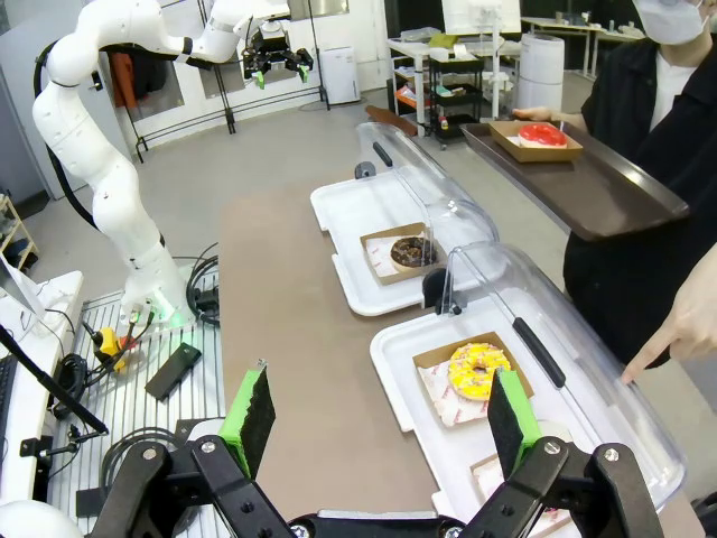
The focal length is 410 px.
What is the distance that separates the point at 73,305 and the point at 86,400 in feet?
1.109

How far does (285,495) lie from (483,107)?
3.451 metres

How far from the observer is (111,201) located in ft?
2.365

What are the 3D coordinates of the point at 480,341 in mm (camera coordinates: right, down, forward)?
(181, 101, 614)

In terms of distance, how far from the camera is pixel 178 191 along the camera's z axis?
3.033 metres

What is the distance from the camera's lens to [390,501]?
0.476m

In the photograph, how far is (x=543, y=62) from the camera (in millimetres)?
2725

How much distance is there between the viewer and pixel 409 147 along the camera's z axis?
0.813m

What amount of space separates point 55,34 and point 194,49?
3.590 m

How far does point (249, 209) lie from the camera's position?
103.3 centimetres

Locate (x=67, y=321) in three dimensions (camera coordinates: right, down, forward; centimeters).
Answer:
(-83.0, 12.4, 92.2)

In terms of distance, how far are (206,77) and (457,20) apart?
259.4 cm

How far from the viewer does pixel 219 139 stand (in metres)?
3.758

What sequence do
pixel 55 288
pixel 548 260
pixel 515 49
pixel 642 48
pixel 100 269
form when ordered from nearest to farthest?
pixel 642 48
pixel 55 288
pixel 548 260
pixel 100 269
pixel 515 49

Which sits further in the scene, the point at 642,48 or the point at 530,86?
the point at 530,86

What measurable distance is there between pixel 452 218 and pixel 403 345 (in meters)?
0.256

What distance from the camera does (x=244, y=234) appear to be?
0.949m

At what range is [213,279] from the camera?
3.322 ft

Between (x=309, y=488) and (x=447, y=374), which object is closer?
(x=309, y=488)

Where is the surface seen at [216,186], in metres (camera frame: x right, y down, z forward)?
(-1.146, -0.702, 2.971)

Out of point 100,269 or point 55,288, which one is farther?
point 100,269

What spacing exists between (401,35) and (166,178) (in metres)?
2.540

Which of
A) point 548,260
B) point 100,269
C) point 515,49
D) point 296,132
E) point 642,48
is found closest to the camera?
point 642,48
